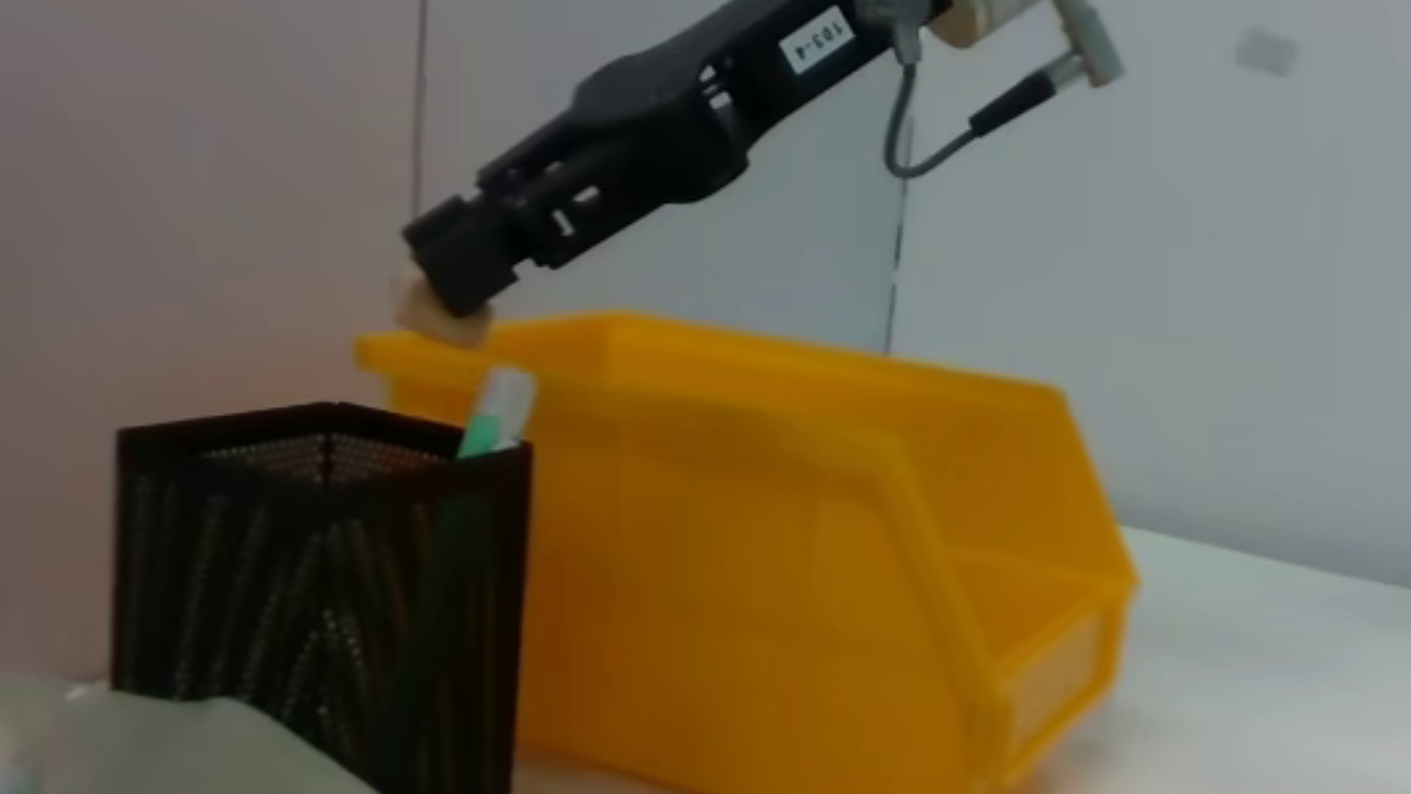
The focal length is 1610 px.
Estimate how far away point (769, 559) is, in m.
0.446
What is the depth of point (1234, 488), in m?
0.895
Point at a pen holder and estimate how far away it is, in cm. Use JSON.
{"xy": [321, 570], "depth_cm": 36.7}
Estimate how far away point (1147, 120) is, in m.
0.894
